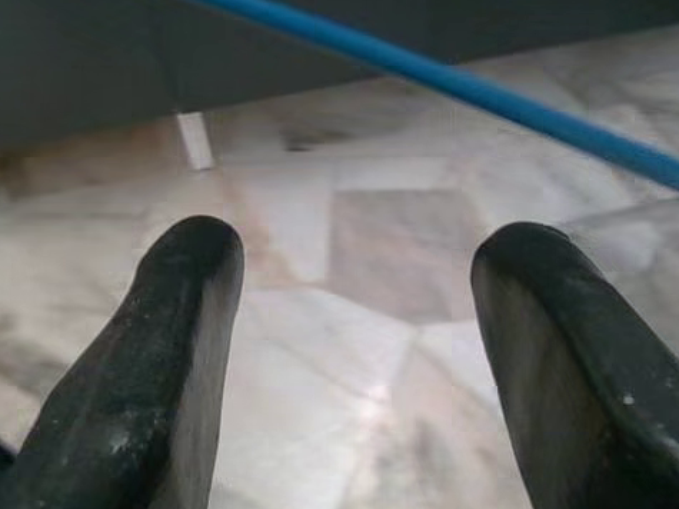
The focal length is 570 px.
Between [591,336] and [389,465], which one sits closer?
[591,336]

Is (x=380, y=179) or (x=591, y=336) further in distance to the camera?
(x=380, y=179)

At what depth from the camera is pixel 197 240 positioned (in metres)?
0.086

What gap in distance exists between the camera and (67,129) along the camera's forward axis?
2.382 feet

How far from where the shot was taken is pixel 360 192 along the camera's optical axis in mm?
946

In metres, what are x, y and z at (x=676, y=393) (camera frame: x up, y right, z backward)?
(-0.015, 0.036, -0.063)

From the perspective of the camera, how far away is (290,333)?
811 mm

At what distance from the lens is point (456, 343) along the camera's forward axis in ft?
2.638

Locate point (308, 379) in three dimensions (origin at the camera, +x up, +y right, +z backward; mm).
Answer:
(-167, -42, -775)

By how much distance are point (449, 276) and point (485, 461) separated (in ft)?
0.857

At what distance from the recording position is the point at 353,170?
3.188ft

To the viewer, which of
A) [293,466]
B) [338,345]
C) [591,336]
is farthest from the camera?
[338,345]

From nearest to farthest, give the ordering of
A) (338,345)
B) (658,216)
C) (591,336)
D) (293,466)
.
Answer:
(591,336) → (293,466) → (338,345) → (658,216)

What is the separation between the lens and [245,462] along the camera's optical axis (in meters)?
0.715

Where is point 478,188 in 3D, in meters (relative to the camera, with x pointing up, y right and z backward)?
(0.109, 0.227, -0.951)

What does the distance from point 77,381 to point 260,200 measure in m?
0.887

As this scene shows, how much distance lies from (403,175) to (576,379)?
2.995 feet

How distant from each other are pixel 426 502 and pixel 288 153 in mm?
586

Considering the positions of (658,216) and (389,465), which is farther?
(658,216)

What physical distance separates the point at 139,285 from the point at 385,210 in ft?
2.817

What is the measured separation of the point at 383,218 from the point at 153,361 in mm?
865

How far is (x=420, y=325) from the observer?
32.24 inches

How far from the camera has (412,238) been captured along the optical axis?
35.36 inches
